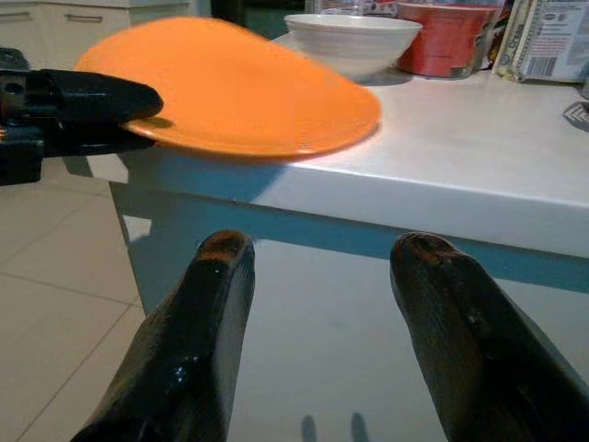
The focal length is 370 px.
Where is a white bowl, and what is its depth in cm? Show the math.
Position in the image: (359, 46)
Edges: (295, 42), (406, 49)
Size in pixels = sqrt((406 - 295)**2 + (49 - 42)**2) = 111 px
Real size ~ 12.0 cm
Distance = focal length * real size / size in pixels = 370 * 12.0 / 111 = 40.0 cm
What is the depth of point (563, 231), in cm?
20.2
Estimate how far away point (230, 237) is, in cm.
9.1
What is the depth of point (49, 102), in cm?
17.1
